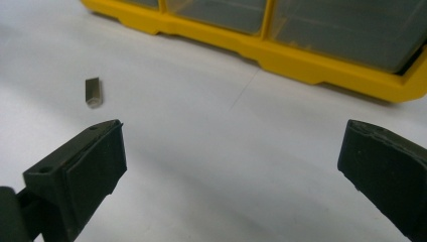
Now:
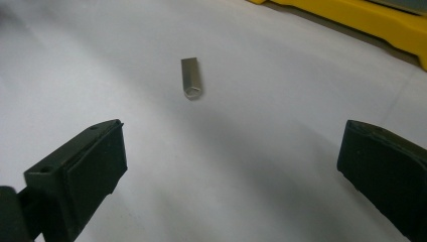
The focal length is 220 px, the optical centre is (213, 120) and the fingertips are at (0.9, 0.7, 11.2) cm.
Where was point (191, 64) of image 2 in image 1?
[94, 83]
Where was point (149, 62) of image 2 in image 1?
[56, 84]
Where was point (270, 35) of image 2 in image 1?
[161, 57]
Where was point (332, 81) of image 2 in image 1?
[204, 83]
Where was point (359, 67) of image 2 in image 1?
[222, 72]
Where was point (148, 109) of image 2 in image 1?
[54, 120]
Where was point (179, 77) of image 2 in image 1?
[83, 93]
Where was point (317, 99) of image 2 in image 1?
[192, 96]
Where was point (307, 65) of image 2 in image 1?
[187, 74]
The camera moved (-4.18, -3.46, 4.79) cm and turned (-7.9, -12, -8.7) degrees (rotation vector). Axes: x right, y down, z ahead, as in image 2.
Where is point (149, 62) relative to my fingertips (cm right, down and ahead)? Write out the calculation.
In image 1: (56, 84)
Lens distortion: small
With the camera's turn undone = (56, 84) rotated by (7.9, 12, 8.7) degrees = (121, 39)
Parallax in x = 121 - 149 = -28 px
Pixels from centre = 121 - 213 = -92 px
Depth = (focal length * move right - pixels from centre * move ahead) / parallax = (220 * (-4.18) - (-92) * 4.79) / (-28) = (-919.6 - (-440.68)) / (-28) = -478.92 / (-28) = 17.1 cm
Right of the camera = (x - centre x) * depth / focal length = (149 - 213) * 17.1 / 220 = -5.0 cm
Down from the camera = (y - centre y) * depth / focal length = (62 - 120) * 17.1 / 220 = -4.5 cm
Offset = (right, down, depth) - fingertips = (-5.0, -4.5, 17.1) - (0.9, 0.7, 11.2) = (-5.9, -5.2, 5.9) cm
Between the fingers? no
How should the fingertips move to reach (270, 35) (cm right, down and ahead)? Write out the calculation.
In image 1: (161, 57)
Lens distortion: small
With the camera's turn undone = (161, 57) rotated by (7.9, 12, 8.7) degrees = (219, 21)
Parallax in x = 219 - 270 = -51 px
Pixels from centre = 219 - 213 = 6 px
Depth = (focal length * move right - pixels from centre * move ahead) / parallax = (220 * (-4.18) - 6 * 4.79) / (-51) = (-919.6 - 28.74) / (-51) = -948.34 / (-51) = 18.6 cm
Right of the camera = (x - centre x) * depth / focal length = (270 - 213) * 18.6 / 220 = 4.8 cm
Down from the camera = (y - centre y) * depth / focal length = (35 - 120) * 18.6 / 220 = -7.2 cm
Offset = (right, down, depth) - fingertips = (4.8, -7.2, 18.6) - (0.9, 0.7, 11.2) = (3.9, -7.9, 7.4) cm
Between the fingers? no
